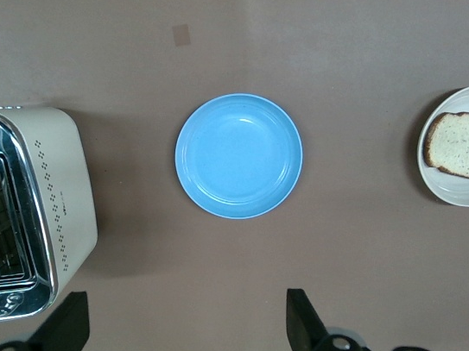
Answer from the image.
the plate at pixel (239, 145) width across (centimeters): 19.8
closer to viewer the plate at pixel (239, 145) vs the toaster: toaster
